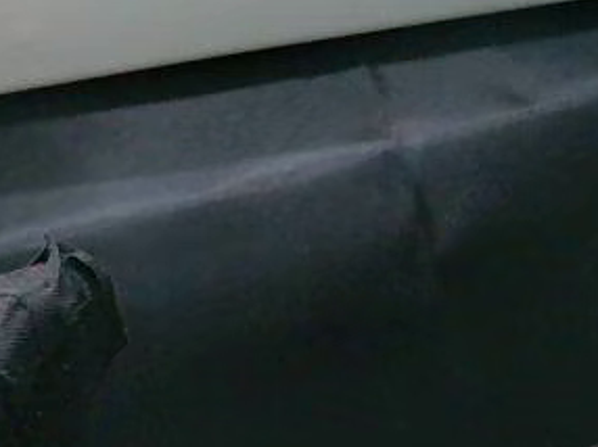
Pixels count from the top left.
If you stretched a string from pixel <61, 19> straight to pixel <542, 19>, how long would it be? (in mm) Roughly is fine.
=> Close to 110 millimetres.
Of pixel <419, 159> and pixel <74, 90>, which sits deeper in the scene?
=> Pixel <74, 90> is more distant.
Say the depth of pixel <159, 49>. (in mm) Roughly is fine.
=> It's about 199 millimetres away.
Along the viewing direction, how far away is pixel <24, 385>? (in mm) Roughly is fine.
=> Around 78 millimetres.
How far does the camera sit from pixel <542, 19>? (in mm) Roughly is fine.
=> Roughly 191 millimetres from the viewpoint.
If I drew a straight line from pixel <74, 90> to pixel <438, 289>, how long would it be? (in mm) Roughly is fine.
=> Somewhere around 99 millimetres.
